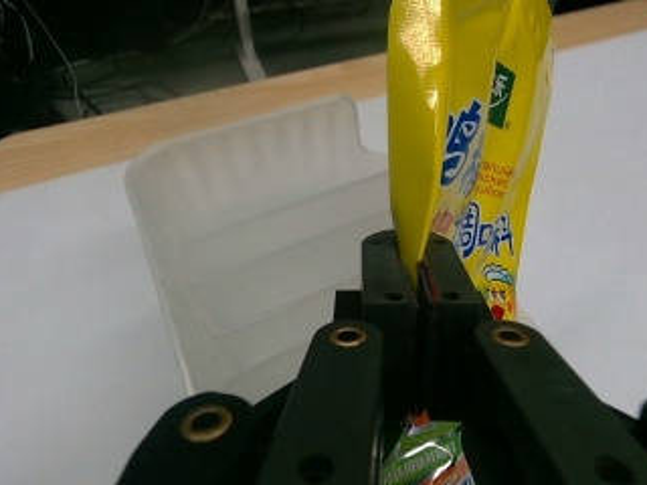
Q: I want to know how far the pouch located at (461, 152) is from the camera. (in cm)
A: 10.1 cm or so.
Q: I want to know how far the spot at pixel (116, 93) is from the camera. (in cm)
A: 153.2 cm or so.
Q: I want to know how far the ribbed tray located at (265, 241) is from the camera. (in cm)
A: 24.9 cm or so.
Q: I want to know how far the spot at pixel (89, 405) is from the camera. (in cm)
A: 23.5 cm or so.
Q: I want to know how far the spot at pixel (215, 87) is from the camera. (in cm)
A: 154.4 cm or so.
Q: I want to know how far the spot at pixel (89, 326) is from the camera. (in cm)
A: 26.4 cm or so.
